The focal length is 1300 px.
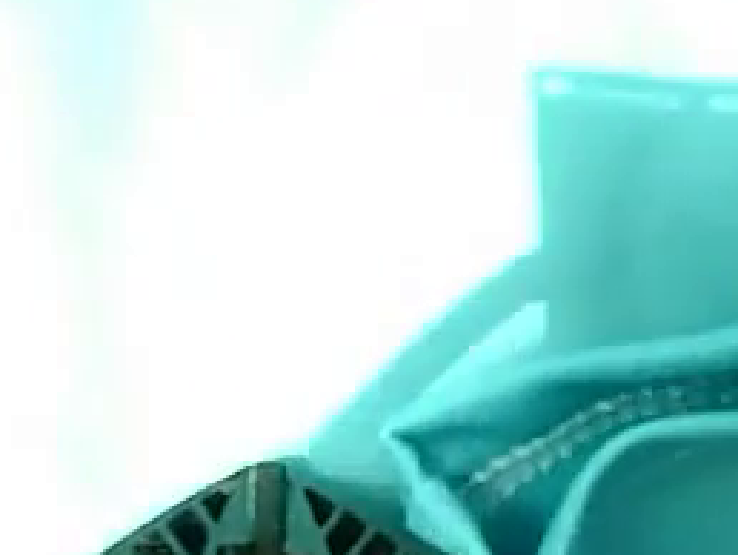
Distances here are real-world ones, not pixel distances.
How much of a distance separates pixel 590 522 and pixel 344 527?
0.089 ft

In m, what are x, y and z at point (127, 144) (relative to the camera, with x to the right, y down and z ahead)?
(-0.025, -0.014, 0.138)

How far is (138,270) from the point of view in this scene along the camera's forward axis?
0.458 ft

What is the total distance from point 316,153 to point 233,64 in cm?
1.3

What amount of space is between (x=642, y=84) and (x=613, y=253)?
0.058 feet

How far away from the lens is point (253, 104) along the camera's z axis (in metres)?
0.138

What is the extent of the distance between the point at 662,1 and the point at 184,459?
6.9 centimetres

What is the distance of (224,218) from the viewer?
0.457 feet

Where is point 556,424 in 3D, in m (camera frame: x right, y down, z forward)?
(0.019, 0.015, 0.134)

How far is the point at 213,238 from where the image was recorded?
0.457ft

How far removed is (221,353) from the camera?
0.140 metres

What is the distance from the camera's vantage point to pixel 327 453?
13.9cm

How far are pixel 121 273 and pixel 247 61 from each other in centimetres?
2.6

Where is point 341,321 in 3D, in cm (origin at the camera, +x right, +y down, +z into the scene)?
(-0.3, 0.5, 13.9)

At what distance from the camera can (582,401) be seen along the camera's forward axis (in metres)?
0.133

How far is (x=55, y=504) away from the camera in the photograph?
14.1 cm

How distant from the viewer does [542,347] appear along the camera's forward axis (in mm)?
136

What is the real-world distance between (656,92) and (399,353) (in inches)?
1.50
